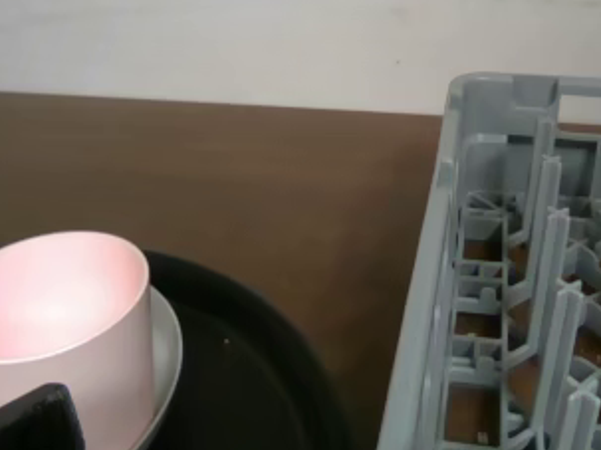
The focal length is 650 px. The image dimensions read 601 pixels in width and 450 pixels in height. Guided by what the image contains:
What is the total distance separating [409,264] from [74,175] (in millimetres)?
292

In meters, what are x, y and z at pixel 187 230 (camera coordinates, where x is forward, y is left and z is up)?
(0.466, 0.077, -0.003)

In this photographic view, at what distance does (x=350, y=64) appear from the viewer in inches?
23.67

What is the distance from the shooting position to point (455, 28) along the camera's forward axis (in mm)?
558

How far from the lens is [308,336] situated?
1.193ft

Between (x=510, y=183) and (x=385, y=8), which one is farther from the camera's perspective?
(x=385, y=8)

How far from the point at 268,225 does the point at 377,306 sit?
0.117m

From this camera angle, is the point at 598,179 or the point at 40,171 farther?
the point at 40,171

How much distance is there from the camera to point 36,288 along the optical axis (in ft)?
0.953

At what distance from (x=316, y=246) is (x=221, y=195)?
104 mm

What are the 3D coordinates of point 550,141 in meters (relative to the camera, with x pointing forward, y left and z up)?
(0.391, -0.159, 0.053)

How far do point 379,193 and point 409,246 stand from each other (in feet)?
0.244

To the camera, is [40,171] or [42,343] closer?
[42,343]

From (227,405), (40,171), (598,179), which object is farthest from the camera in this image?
(40,171)

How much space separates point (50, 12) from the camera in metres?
0.652

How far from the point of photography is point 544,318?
12.03 inches

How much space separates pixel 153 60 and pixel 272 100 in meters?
0.124

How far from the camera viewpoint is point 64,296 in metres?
0.296

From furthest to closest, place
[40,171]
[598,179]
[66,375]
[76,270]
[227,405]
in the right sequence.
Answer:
[40,171]
[598,179]
[227,405]
[76,270]
[66,375]

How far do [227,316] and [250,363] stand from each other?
3.5 centimetres

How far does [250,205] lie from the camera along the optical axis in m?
0.489

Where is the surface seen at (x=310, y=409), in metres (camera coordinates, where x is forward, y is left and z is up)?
(0.301, -0.006, -0.084)

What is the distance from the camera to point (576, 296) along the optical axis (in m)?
0.231
